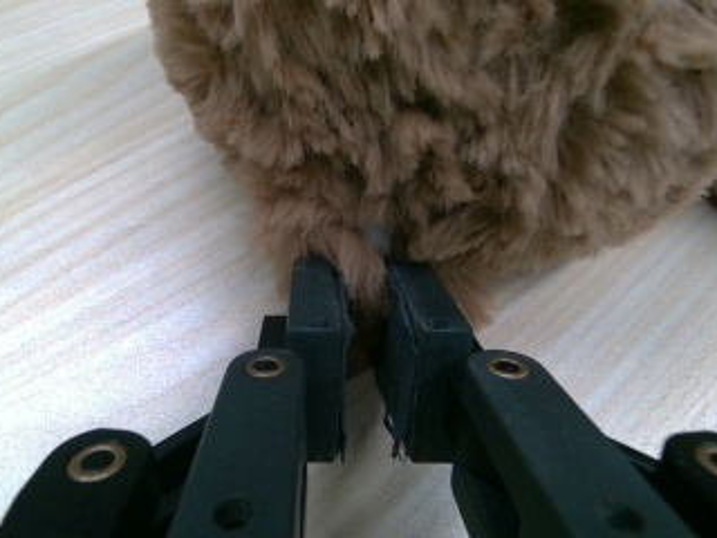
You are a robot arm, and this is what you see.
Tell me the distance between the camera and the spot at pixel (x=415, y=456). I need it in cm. 7.9 cm
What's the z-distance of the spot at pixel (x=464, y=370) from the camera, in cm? 7.1 cm
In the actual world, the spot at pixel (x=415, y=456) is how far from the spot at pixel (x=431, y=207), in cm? 4.2 cm
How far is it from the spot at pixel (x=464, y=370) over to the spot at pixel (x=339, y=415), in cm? 2.0 cm
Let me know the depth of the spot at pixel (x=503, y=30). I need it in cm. 7.0 cm
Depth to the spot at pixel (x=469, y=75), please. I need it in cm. 8.0 cm
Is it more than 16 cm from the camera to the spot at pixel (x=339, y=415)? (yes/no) no
